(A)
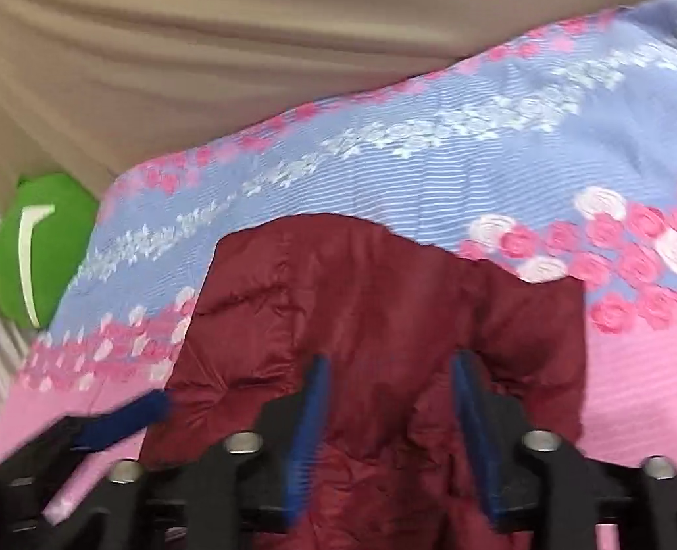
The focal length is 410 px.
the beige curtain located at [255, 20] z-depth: 41cm
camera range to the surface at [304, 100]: 54cm
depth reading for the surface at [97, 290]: 65cm
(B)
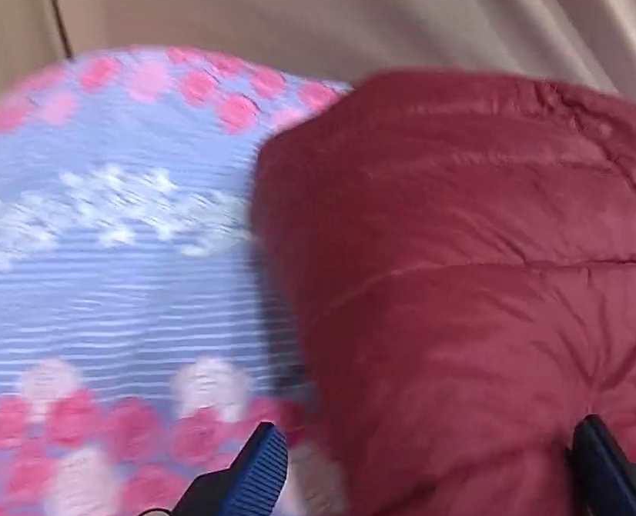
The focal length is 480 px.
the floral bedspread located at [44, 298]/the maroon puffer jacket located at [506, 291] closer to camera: the maroon puffer jacket
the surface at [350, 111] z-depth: 24cm
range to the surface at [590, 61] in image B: 39cm
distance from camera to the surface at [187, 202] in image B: 32cm
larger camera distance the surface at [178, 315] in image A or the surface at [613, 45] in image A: the surface at [178, 315] in image A
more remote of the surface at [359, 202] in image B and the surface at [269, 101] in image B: the surface at [269, 101] in image B
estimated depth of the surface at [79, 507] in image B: 16cm
